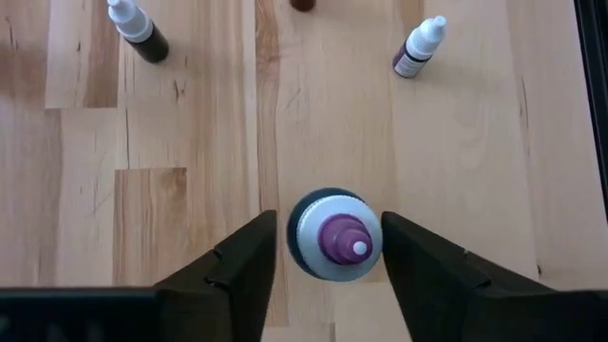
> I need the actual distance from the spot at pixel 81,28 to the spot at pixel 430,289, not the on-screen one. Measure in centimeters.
24.1 cm
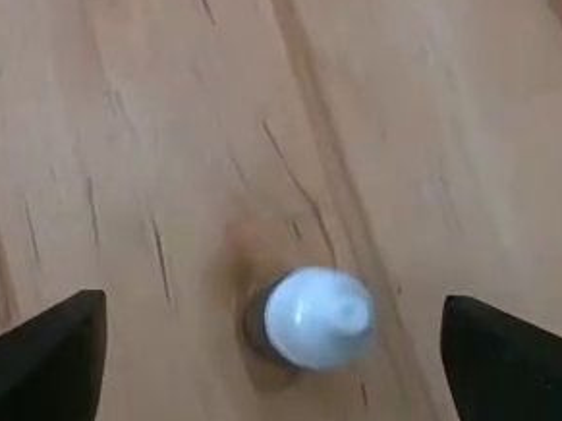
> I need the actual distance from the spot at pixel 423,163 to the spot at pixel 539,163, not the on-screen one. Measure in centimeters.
3.1 cm
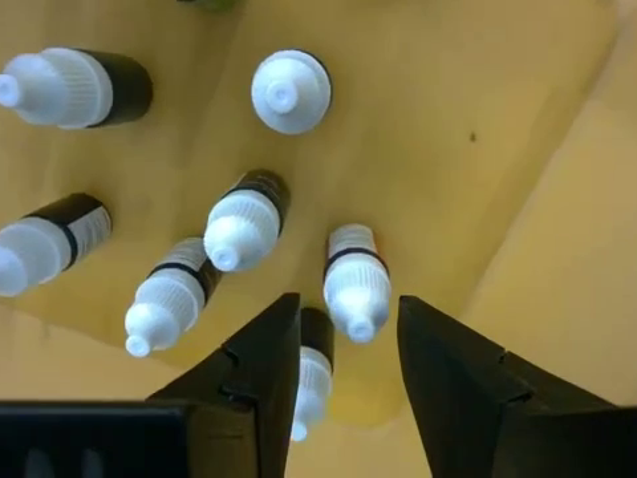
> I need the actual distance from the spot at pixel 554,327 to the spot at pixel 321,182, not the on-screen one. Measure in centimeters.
9.6 cm
